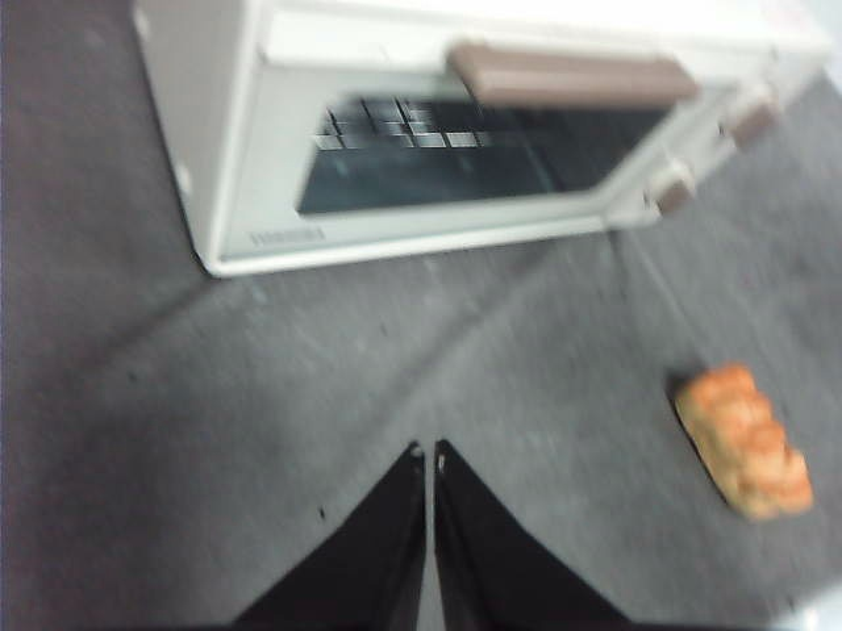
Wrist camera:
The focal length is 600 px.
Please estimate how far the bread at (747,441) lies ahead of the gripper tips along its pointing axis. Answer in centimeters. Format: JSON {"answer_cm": 23.3}
